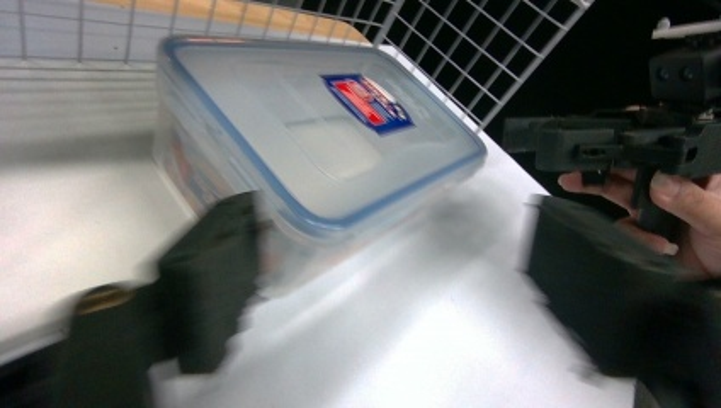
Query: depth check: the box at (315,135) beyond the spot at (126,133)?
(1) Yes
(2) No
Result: (2)
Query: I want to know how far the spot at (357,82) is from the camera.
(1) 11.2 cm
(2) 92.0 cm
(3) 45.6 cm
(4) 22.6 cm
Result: (4)
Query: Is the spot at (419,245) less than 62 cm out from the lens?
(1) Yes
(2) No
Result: (1)
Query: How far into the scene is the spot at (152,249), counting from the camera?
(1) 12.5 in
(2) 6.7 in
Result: (2)
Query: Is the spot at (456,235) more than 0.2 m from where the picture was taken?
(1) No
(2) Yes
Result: (2)
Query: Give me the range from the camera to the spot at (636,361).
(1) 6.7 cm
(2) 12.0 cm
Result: (1)
